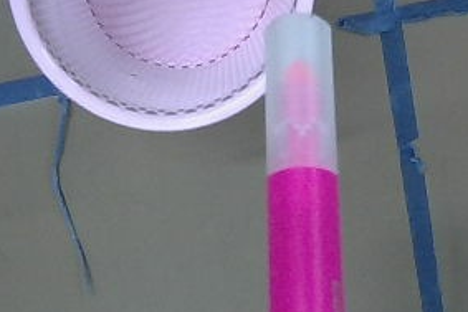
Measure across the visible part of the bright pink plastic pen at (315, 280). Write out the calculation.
Actual size ≈ 1.5 cm
Edge pixels: (269, 282), (343, 279)
Apparent size = sqrt((343 - 269)^2 + (282 - 279)^2) = 74 px
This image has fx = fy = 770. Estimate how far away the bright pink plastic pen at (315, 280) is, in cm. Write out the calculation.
Depth = focal length * actual size / apparent size = 770 * 1.5 / 74 = 15.6 cm
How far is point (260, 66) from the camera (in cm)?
26.2
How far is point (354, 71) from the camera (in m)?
0.332
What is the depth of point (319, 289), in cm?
15.4
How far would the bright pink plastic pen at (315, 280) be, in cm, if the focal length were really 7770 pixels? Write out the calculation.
Depth = focal length * actual size / apparent size = 7770 * 1.5 / 74 = 157.5 cm
